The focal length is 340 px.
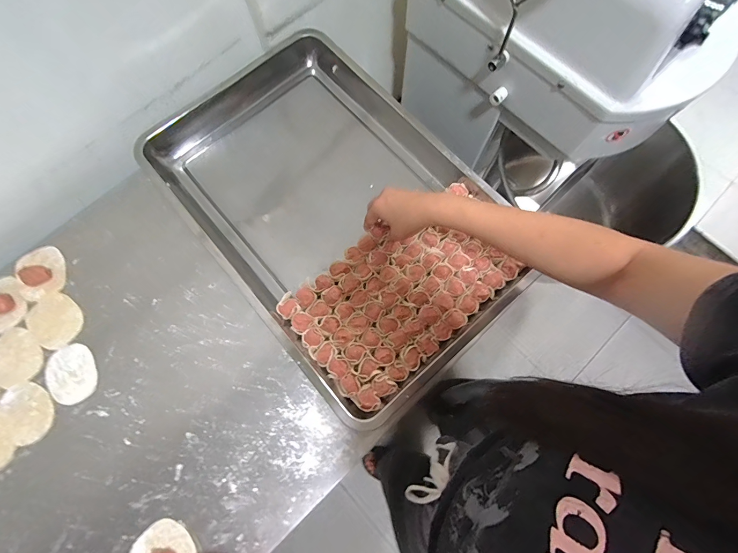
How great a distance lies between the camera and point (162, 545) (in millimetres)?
446

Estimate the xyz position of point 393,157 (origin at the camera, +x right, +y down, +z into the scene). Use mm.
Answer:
(43, -208, 595)

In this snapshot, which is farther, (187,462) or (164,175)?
(164,175)

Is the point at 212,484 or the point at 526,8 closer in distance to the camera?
the point at 212,484

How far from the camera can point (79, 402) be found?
1.611 feet

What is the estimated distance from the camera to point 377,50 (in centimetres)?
82.9

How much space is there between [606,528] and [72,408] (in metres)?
0.635

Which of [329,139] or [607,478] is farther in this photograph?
[329,139]

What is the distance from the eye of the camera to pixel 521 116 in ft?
2.183

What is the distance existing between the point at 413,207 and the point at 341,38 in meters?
0.538

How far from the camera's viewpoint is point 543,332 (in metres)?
1.237

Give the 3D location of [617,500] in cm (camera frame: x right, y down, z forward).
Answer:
(12.4, 11.2, 17.0)

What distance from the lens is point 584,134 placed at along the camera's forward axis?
0.593m

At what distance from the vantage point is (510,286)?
0.511m

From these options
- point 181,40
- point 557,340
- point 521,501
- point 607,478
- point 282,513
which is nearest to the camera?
point 607,478

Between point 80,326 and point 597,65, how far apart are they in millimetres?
887

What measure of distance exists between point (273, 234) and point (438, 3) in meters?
0.519

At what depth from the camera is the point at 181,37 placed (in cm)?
59.0

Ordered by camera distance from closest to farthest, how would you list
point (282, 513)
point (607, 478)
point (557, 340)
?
point (607, 478) → point (282, 513) → point (557, 340)

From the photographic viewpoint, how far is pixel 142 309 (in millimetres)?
531

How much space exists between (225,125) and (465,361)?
1.129 m

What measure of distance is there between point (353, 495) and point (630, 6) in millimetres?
1365

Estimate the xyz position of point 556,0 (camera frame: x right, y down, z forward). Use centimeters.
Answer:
(26.9, -39.7, 49.0)
